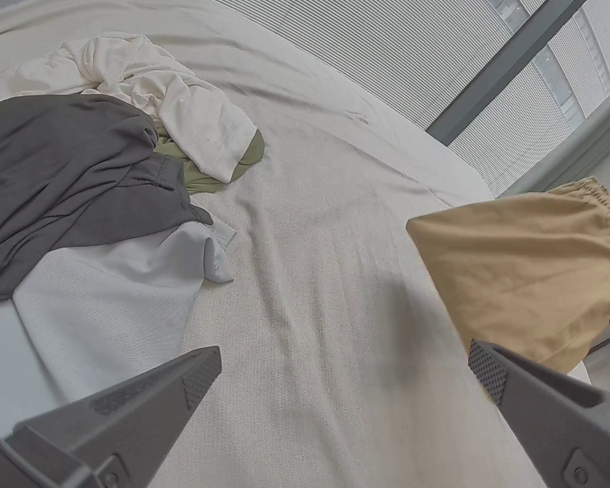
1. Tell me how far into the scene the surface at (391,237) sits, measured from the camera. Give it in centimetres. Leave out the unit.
43.2
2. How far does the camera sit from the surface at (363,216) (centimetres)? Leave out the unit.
42.5
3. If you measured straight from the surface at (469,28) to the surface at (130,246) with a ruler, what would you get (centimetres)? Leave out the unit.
155.8
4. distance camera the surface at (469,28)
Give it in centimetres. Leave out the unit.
88.2
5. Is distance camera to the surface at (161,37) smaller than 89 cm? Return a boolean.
True
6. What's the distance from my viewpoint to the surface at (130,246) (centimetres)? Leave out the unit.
19.6
